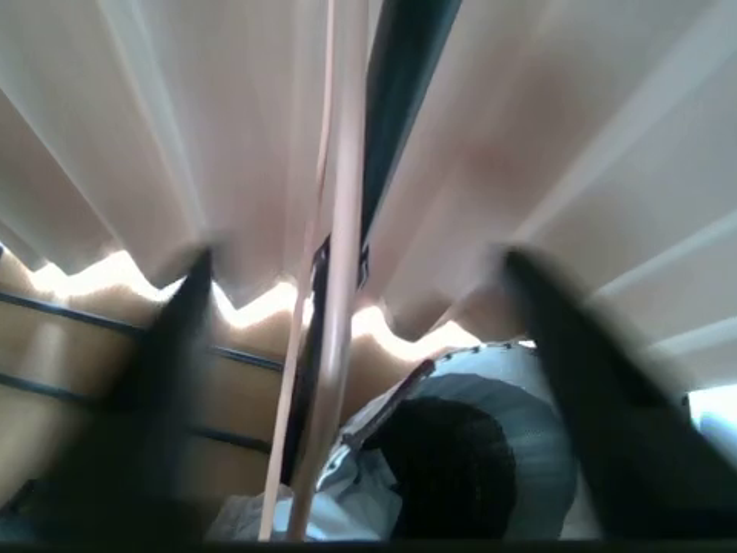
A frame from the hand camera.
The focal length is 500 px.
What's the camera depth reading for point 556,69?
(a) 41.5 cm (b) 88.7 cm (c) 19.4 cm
(a) 41.5 cm
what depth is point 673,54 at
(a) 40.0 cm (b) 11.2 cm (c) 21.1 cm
(a) 40.0 cm
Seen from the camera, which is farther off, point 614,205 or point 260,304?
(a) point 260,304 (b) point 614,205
(a) point 260,304
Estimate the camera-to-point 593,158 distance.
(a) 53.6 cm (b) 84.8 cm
(a) 53.6 cm
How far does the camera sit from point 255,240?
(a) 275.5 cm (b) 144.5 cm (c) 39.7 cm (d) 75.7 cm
(d) 75.7 cm
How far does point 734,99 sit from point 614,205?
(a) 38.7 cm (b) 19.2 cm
(b) 19.2 cm
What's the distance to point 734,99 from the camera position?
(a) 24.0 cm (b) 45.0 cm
(b) 45.0 cm
